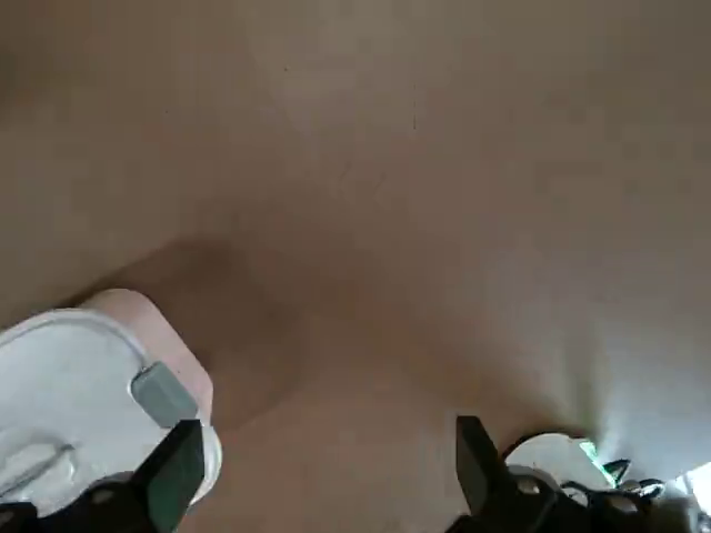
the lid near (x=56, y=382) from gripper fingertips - 33.2 centimetres.
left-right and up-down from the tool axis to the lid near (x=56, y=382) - Left 25.2 centimetres, down 6.8 centimetres.
